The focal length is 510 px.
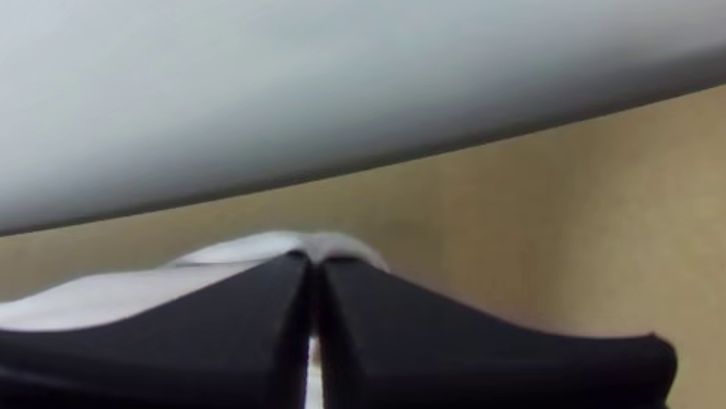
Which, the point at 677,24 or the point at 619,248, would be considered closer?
the point at 619,248

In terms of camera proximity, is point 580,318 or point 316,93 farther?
point 316,93

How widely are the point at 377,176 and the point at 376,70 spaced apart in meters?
0.054

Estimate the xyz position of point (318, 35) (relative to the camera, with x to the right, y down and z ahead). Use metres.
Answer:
(-0.021, -0.080, 0.232)

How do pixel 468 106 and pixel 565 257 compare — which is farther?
pixel 468 106

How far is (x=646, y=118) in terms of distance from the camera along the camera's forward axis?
0.224m

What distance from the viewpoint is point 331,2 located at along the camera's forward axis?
21.6 cm

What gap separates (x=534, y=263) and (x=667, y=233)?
0.204ft

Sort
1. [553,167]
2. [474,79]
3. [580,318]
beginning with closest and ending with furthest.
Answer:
[580,318] < [553,167] < [474,79]

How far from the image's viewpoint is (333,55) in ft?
0.801

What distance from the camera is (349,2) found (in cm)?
21.7

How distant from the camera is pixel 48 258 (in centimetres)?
30.8

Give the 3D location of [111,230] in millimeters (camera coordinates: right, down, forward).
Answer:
(-160, 21, 302)

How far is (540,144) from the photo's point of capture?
0.783ft

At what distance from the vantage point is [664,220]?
7.88 inches

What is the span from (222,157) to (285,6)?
119 mm

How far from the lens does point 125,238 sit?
0.294 metres

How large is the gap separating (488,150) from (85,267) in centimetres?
25.2

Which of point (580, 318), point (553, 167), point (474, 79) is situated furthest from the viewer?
point (474, 79)

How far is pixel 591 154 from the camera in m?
0.227

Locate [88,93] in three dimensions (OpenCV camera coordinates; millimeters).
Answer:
(-152, -58, 250)

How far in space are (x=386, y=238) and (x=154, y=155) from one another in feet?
0.523

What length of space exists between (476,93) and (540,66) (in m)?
0.039
